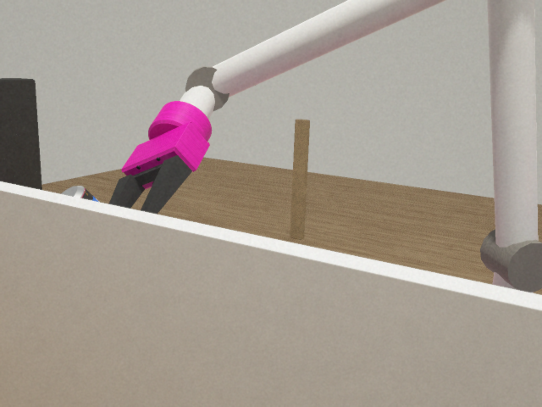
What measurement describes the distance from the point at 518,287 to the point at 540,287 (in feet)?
0.082

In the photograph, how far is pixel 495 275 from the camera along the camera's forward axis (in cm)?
63.2

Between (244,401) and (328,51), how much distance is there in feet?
1.368

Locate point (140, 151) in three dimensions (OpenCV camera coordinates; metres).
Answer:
(-0.152, -0.060, 0.665)

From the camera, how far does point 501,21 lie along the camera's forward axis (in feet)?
1.799

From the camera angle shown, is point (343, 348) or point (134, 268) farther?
point (134, 268)

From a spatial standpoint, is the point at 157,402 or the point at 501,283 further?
the point at 501,283

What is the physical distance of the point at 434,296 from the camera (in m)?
0.290

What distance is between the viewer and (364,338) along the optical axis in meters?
0.315

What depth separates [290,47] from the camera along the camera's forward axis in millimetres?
651

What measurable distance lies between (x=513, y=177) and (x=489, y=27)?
0.151 meters

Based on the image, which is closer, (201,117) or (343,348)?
(343,348)

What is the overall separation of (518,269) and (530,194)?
79 mm

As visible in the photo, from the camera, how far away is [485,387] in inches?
11.26

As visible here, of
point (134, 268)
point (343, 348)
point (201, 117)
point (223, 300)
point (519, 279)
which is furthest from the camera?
point (201, 117)

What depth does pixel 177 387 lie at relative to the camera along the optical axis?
1.303 ft

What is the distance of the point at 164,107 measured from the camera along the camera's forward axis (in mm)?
674

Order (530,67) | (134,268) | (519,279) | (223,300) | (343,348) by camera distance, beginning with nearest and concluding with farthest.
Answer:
(343,348), (223,300), (134,268), (530,67), (519,279)

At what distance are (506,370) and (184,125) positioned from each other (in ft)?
1.470

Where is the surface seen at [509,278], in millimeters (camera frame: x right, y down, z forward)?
(249, 78, 599)

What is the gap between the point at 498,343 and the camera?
0.279 metres

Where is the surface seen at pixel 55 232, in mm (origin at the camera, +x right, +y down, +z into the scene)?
(-162, 22, 431)

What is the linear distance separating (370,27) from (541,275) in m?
0.318
